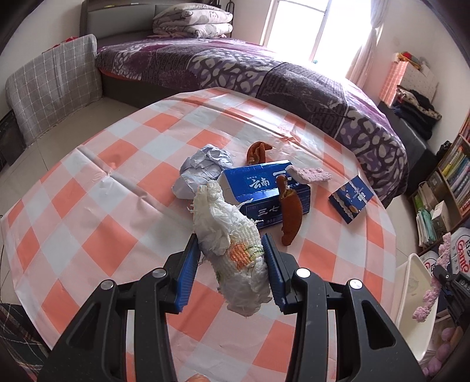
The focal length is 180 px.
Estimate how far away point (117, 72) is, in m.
0.66
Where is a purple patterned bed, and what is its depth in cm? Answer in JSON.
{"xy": [235, 68], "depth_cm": 47.0}
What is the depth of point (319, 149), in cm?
34.5
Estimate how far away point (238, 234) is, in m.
0.10
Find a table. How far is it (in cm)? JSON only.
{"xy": [87, 205], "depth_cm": 18.3}
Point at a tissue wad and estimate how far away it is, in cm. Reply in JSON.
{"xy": [231, 244], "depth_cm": 10.0}
